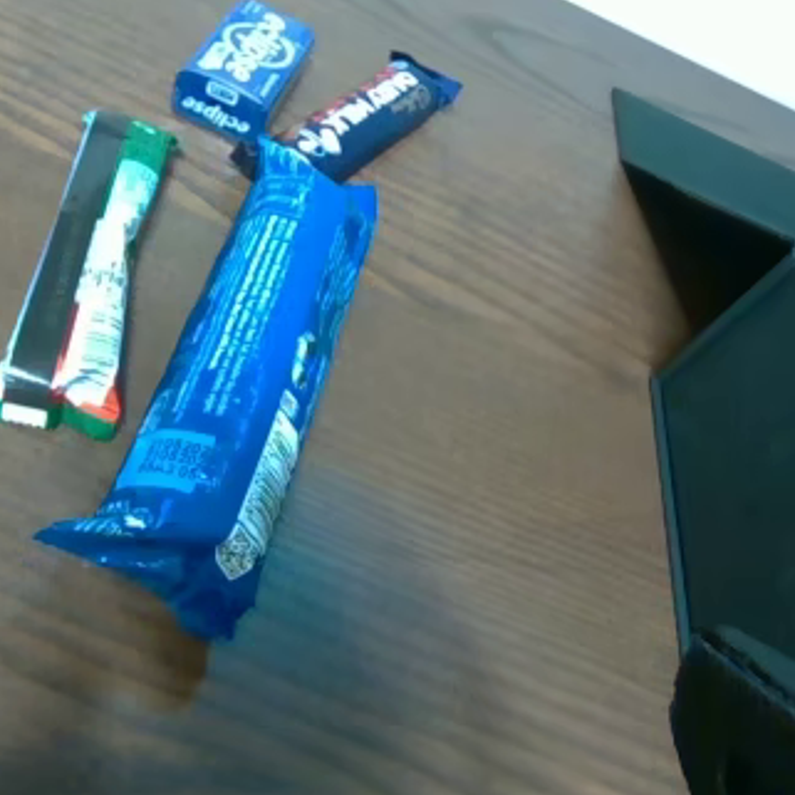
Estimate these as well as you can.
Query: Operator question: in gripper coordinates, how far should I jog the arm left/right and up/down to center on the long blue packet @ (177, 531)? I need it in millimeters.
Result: left 28 millimeters, down 41 millimeters
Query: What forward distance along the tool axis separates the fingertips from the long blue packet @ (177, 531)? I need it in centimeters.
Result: approx. 8.1 centimeters
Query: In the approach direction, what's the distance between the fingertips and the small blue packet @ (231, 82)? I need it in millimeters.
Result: approx. 273 millimeters
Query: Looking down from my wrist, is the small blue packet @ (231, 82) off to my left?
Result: yes
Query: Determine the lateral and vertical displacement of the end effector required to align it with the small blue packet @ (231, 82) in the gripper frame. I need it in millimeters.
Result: left 28 millimeters, up 38 millimeters
